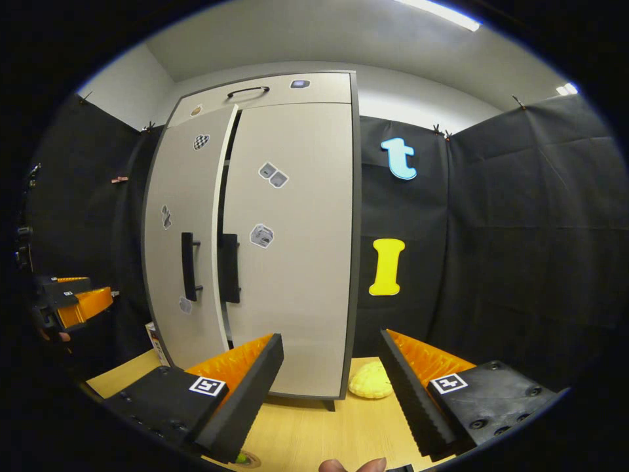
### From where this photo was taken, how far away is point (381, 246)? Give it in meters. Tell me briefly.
Its depth is about 0.971 metres.

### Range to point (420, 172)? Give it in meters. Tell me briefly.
I'd estimate 0.996 metres.

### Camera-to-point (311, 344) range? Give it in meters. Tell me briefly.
Close to 0.359 metres.

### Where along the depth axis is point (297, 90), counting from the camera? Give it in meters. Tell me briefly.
Close to 0.392 metres.

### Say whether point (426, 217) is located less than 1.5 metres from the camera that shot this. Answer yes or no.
yes

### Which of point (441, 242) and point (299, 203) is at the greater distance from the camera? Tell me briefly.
Point (441, 242).

